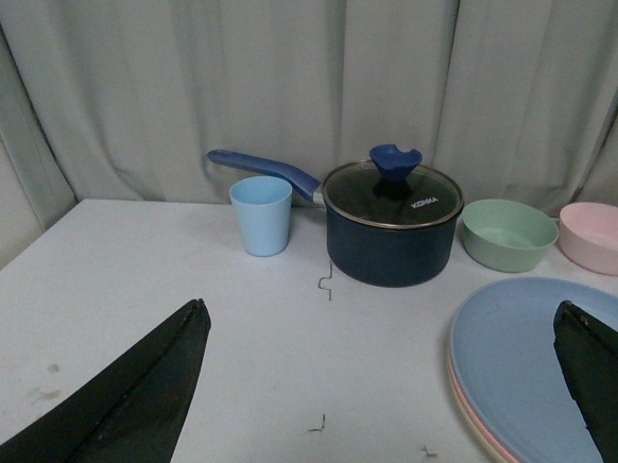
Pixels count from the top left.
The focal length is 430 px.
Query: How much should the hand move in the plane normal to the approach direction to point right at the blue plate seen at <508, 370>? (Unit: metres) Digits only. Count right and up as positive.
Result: (+0.152, -0.249)
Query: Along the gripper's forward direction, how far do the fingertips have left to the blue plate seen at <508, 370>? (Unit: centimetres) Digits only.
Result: 18.7
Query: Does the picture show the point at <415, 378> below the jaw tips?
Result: yes
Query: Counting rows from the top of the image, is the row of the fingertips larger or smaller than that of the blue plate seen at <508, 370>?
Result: smaller
